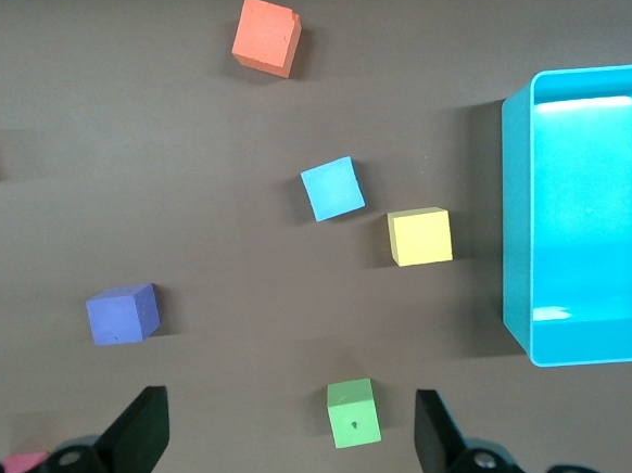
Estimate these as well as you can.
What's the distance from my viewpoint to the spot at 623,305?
0.549 m.
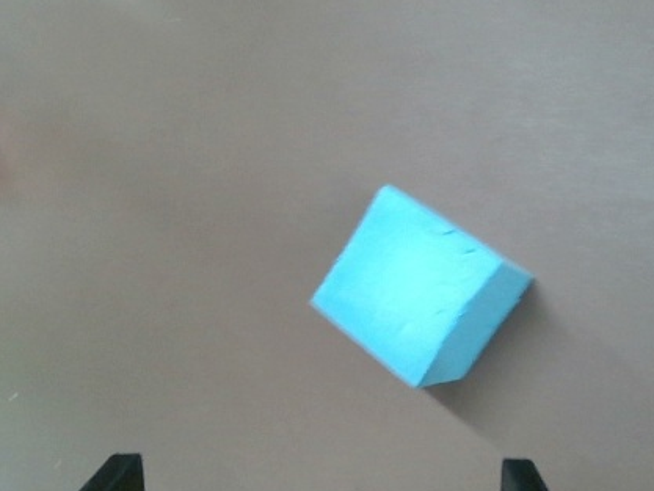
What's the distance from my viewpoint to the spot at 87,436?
0.408 m.
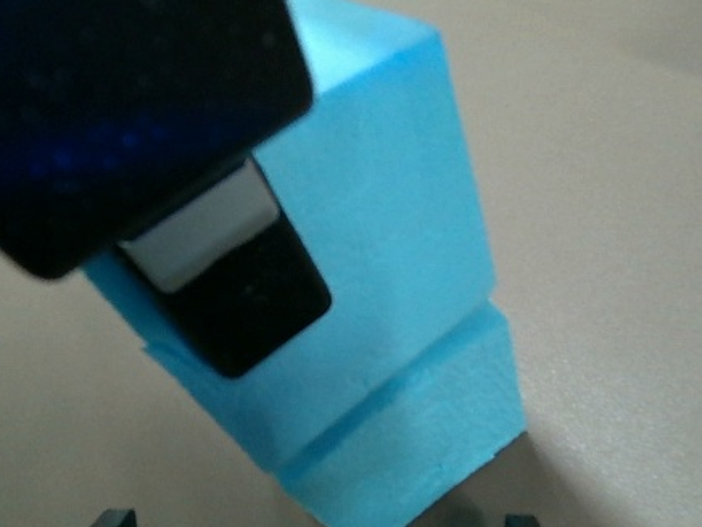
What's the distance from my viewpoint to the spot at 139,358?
0.245 m.
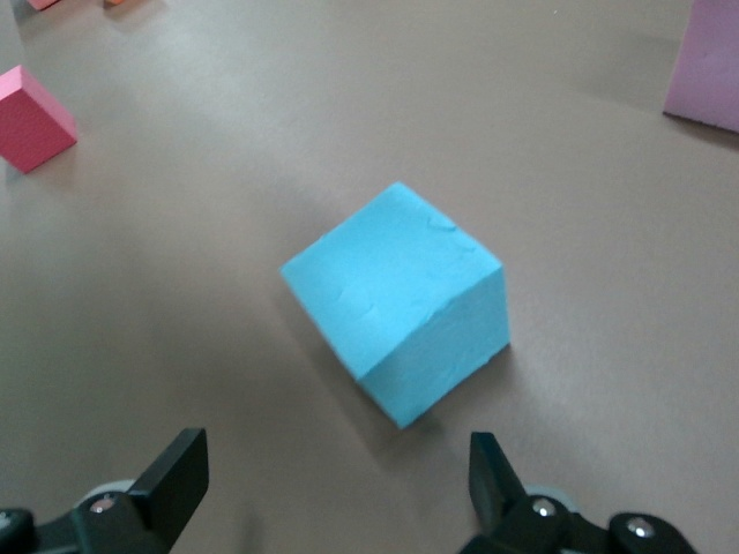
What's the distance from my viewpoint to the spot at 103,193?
0.368 m.
